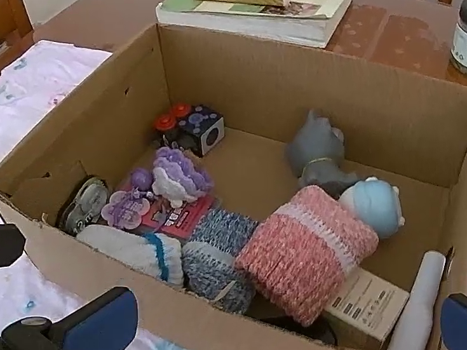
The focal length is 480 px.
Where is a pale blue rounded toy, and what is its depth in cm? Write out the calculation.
Pixel: (372, 198)
Opposite edges: (355, 183), (401, 225)
Size in pixels = sqrt((401 - 355)^2 + (225 - 183)^2) = 62 px
Actual size ≈ 4.5 cm
Distance from the camera = focal length * actual size / size in pixels = 480 * 4.5 / 62 = 34.8 cm
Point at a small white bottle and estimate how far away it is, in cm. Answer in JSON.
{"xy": [407, 344], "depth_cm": 27.2}
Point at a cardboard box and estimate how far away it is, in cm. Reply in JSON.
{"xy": [418, 132], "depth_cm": 36.3}
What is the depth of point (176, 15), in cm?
57.5
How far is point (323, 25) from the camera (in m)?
0.54
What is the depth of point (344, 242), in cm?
29.2
